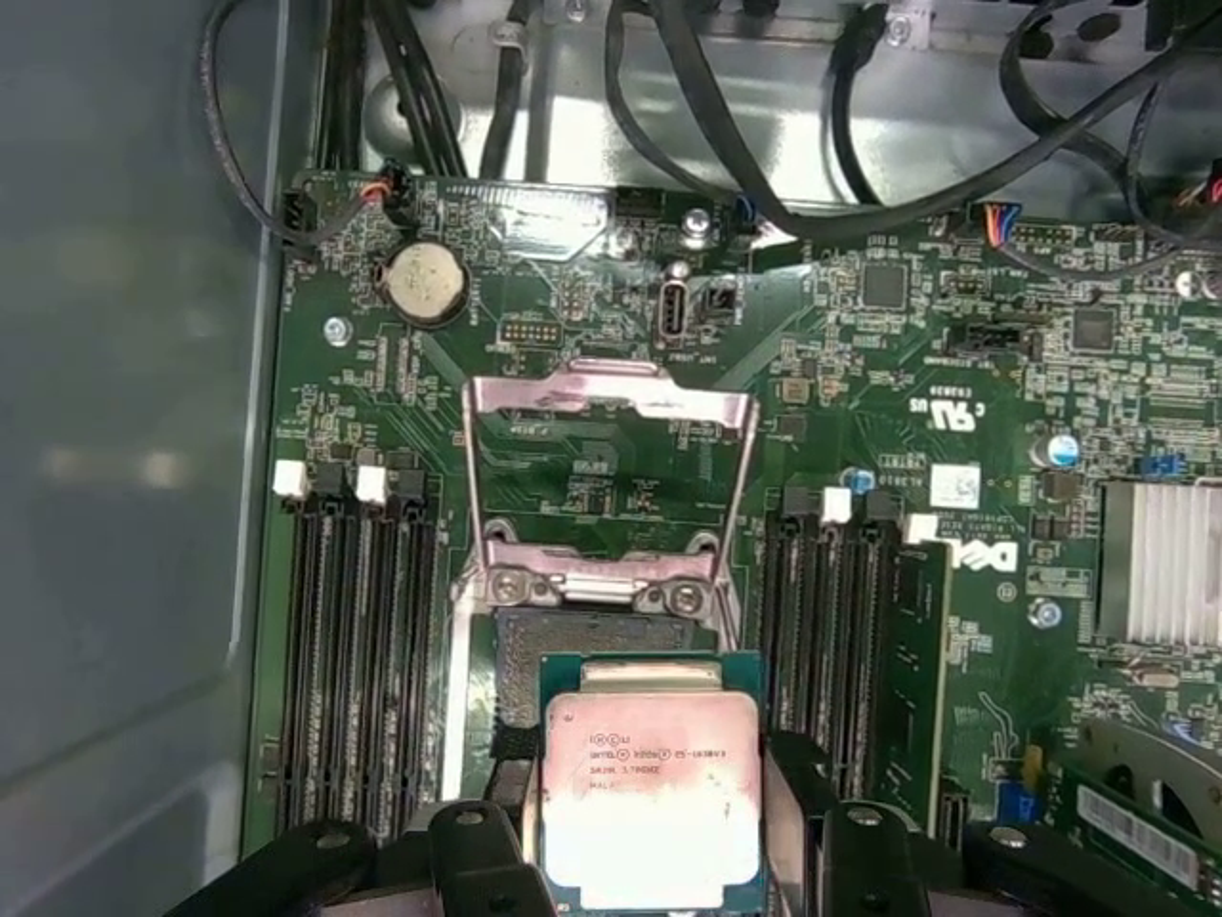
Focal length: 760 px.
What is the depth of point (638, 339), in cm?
20.5
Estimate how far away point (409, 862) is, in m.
0.104
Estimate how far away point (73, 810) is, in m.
0.138
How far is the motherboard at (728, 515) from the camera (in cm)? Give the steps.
True span ≈ 24.9 cm
Edge pixels: (268, 515), (1207, 515)
Apparent span = 1207 - 268 = 939 px
Depth = focal length · true span / apparent span = 760 · 24.9 / 939 = 20.2 cm
